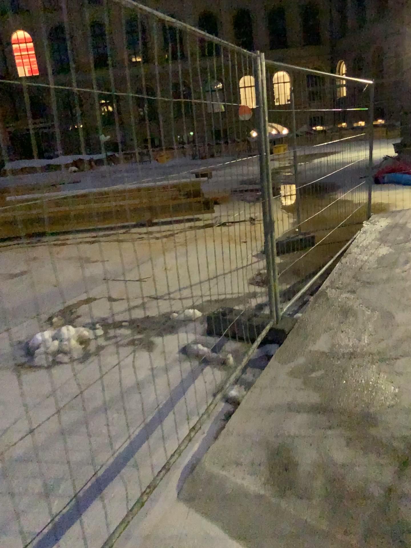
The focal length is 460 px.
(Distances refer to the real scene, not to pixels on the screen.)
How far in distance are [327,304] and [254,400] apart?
142 centimetres

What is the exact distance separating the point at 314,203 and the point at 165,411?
8.51ft

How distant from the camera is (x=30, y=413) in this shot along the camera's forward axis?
266 centimetres

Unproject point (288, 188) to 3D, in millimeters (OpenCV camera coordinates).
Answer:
(623, -587, 3357)

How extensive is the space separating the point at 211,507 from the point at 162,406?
473mm

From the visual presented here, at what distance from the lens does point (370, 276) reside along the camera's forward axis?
13.3ft

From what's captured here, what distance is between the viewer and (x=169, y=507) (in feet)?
6.28

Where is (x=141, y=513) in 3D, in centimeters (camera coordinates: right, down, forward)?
(-26, 99, 184)

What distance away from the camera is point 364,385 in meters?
2.54

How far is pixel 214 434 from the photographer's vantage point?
91.0 inches

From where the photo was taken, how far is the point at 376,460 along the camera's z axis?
199 centimetres

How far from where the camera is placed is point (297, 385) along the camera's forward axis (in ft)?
8.61

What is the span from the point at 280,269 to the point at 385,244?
1.91 meters

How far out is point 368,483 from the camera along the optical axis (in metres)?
1.87

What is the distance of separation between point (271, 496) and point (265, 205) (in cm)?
134

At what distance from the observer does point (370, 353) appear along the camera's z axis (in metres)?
2.85

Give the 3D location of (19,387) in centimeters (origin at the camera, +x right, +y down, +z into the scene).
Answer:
(-88, 57, 217)
